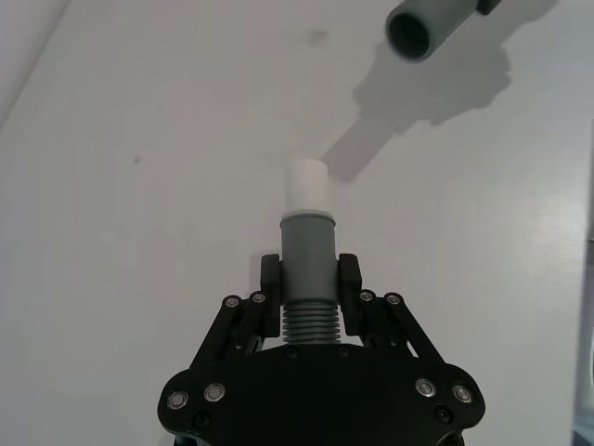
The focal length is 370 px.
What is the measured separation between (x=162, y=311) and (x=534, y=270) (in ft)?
0.79

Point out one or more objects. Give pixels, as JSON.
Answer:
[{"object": "open cuff", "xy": [419, 28]}]

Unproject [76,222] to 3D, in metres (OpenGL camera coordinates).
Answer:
(-0.168, 0.002, -0.278)

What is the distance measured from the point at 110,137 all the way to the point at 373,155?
218 millimetres

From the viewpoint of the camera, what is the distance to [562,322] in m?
0.22

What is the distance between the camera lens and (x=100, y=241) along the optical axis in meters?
0.27

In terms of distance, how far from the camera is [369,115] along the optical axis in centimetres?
28.5

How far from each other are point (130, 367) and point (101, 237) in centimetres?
9.8

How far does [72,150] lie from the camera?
30.6cm

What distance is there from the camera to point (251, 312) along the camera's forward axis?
14.1cm

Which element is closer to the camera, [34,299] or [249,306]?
[249,306]

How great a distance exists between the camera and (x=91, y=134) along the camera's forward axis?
12.21 inches

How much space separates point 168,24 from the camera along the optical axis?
352mm

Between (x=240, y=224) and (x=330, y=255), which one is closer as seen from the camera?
(x=330, y=255)

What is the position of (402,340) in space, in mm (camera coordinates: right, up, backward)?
(38, -42, -131)

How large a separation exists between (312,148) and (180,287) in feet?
0.46

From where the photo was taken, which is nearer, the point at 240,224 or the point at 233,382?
the point at 233,382

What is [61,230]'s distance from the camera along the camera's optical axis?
0.28 m
